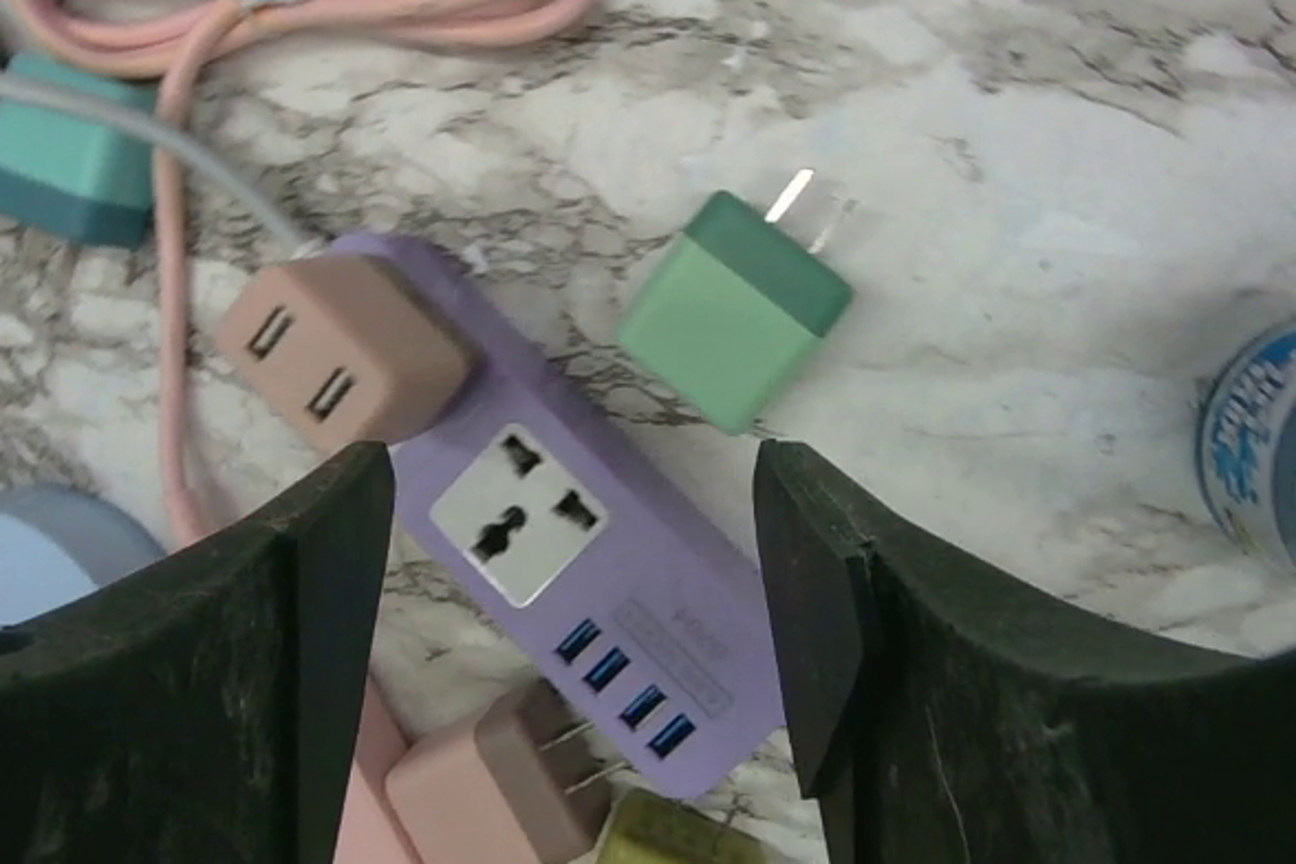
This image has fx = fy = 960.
> Between the claim that the green cube @ column 739, row 305 is further left than the plug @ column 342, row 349 and the claim that the plug is further left than the green cube @ column 739, row 305, which is correct, the second claim or the first claim?
the second claim
> If a person has spotted the green cube @ column 739, row 305, is looking leftward in the picture the right advice for finding the plug?
yes
